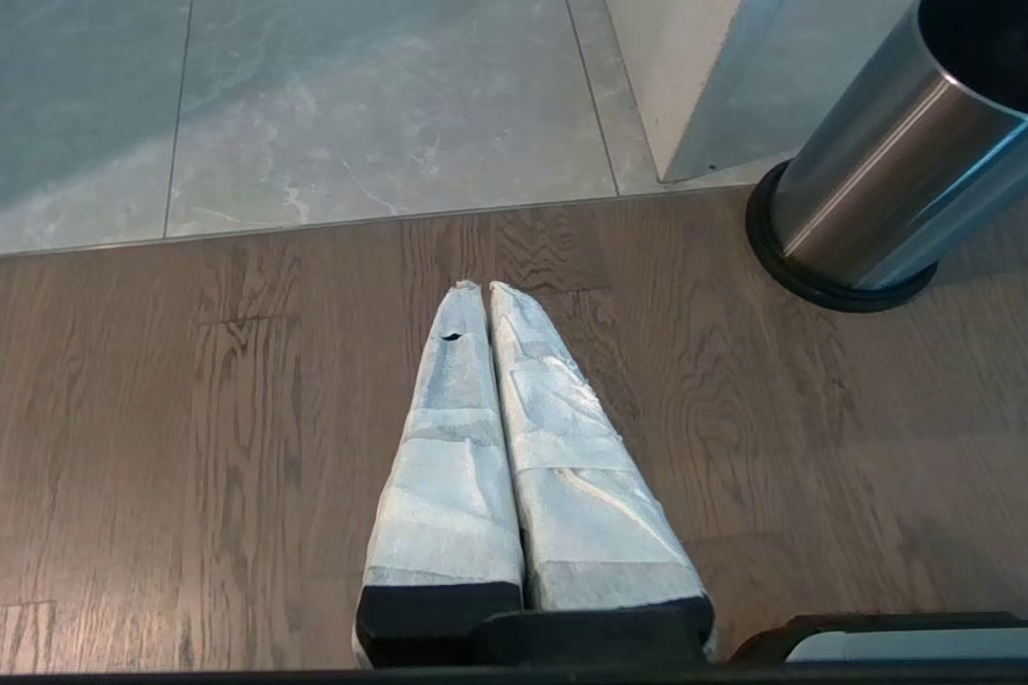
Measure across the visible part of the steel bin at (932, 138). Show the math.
Physical size: about 18.6 cm
Edge pixels: (856, 74), (1010, 204)
Size in pixels = sqrt((1010 - 856)^2 + (204 - 74)^2) = 202 px
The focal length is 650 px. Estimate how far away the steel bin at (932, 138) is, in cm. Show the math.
Depth = focal length * physical size / size in pixels = 650 * 18.6 / 202 = 59.9 cm
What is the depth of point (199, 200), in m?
0.88
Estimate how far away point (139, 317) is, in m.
0.80
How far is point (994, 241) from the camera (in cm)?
81.1
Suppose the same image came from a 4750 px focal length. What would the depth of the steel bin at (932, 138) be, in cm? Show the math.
Depth = focal length * physical size / size in pixels = 4750 * 18.6 / 202 = 437.4 cm
